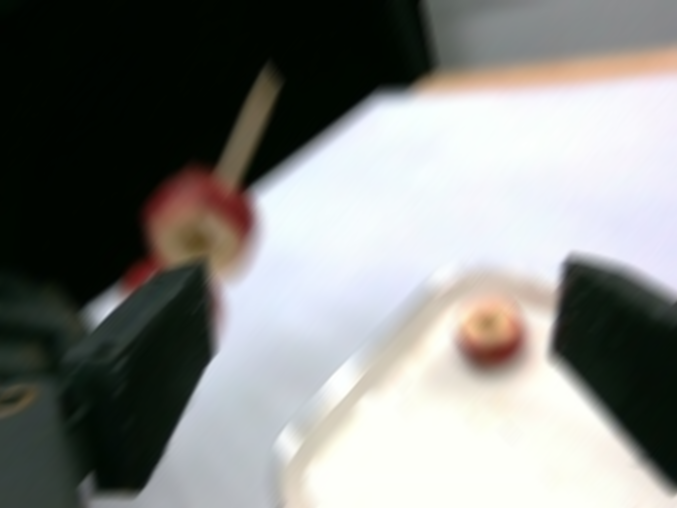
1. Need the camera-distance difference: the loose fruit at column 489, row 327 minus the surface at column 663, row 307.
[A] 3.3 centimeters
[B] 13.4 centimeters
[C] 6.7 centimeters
[B] 13.4 centimeters
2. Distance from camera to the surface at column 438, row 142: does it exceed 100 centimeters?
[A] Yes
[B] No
[B] No
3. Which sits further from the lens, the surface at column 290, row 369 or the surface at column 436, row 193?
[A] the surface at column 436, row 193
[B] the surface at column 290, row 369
[A] the surface at column 436, row 193
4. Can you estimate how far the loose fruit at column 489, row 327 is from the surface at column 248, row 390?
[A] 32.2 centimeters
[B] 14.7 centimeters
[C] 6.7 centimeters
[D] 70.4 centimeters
[B] 14.7 centimeters
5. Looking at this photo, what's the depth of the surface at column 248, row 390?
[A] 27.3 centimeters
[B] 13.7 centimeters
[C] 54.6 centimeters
[A] 27.3 centimeters
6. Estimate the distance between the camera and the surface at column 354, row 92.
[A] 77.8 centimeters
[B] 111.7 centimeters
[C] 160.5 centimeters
[C] 160.5 centimeters
